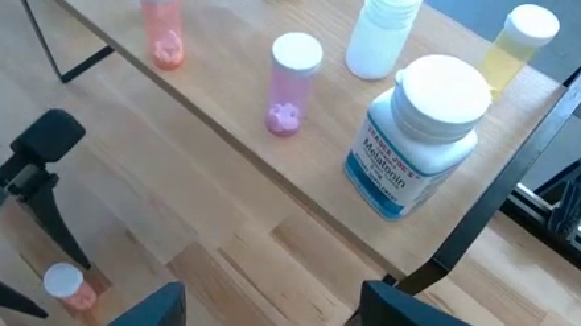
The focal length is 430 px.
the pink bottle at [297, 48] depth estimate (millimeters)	223
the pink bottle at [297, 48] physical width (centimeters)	2.2
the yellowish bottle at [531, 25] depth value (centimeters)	23.5
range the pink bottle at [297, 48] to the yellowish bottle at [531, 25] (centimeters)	13.3
